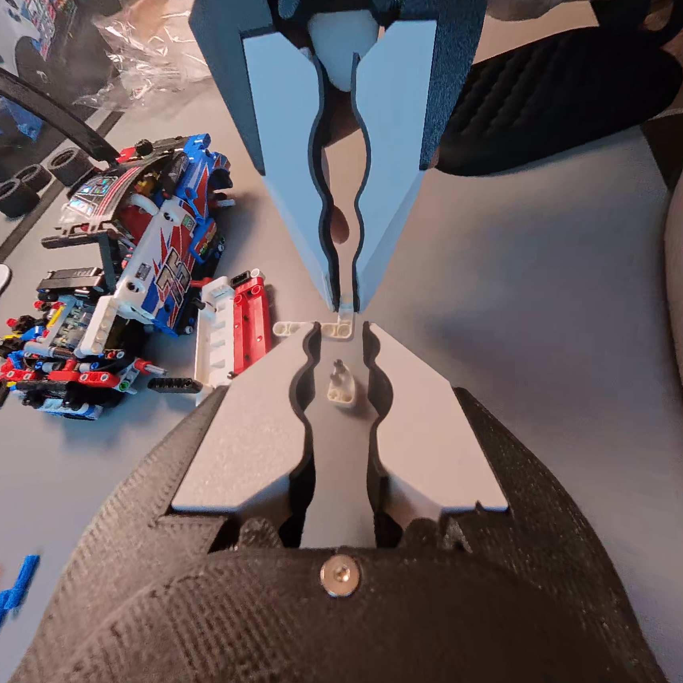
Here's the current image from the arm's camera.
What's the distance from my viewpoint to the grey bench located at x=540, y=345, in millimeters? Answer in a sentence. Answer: The grey bench located at x=540, y=345 is at a depth of 173 mm.
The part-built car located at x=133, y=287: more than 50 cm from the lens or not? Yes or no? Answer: No.
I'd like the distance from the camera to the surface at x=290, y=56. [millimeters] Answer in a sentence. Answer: From the lens, the surface at x=290, y=56 is about 114 mm away.
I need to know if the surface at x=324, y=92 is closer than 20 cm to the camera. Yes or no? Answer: Yes.
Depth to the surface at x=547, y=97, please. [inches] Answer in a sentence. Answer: The estimated depth of the surface at x=547, y=97 from the camera is 9.5 in.
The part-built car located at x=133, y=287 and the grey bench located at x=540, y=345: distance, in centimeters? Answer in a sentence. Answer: The vector from the part-built car located at x=133, y=287 to the grey bench located at x=540, y=345 has a length of 24.9 cm.
